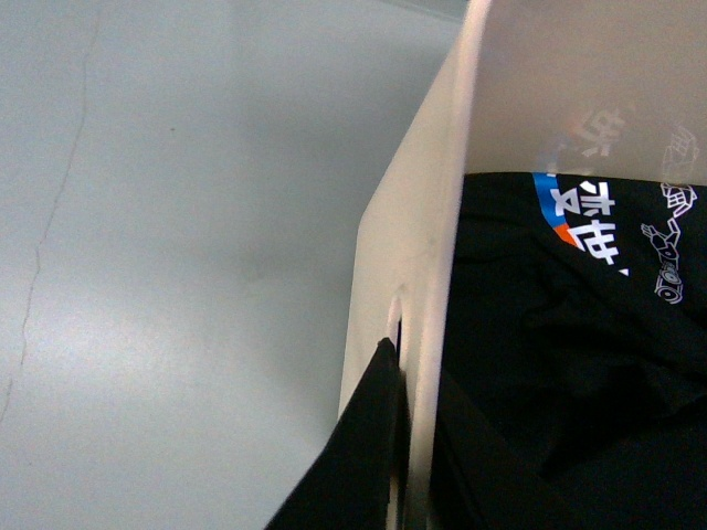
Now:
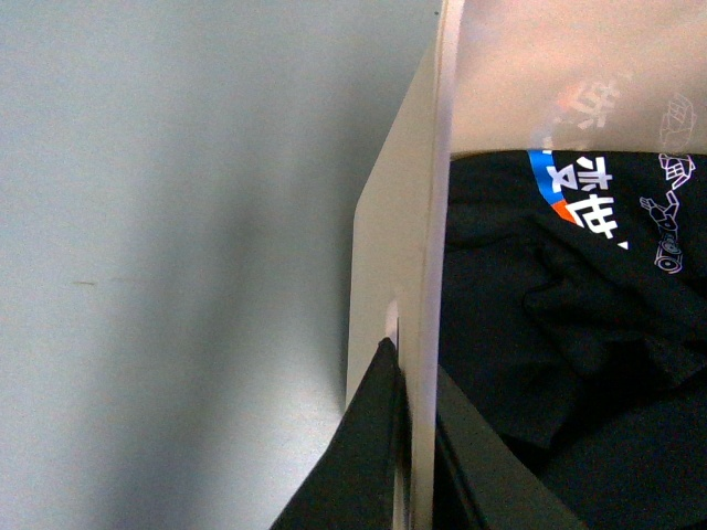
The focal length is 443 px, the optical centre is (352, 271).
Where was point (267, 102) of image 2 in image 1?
[280, 64]
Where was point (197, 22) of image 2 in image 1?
out of view
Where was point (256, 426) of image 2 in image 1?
[263, 436]
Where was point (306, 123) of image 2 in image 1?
[324, 89]
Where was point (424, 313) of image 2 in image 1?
moved
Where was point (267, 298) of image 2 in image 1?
[277, 290]
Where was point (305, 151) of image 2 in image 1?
[322, 122]
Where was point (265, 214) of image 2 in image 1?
[276, 193]
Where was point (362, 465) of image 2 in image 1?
on the gripper
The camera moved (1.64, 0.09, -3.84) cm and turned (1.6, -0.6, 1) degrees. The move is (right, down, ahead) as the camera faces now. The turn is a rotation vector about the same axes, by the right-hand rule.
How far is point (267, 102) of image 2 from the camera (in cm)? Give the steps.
Match in image 1: (280, 64)
Lens distortion: small
Without the rotation = (280, 64) rotated by (-1.6, 0.6, -1) degrees = (282, 80)
Parallax in y = 80 - 102 = -22 px
Pixels from centre = 80 - 271 = -191 px
Depth = (focal length * move down - pixels from centre * move ahead) / parallax = (443 * 0.09 - (-191) * (-3.84)) / (-22) = (39.87 - 733.44) / (-22) = -693.57 / (-22) = 31.5 cm
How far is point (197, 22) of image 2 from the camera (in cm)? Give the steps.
Match in image 1: out of view, so can't triangulate
Depth by eye ≈ 31.7 cm
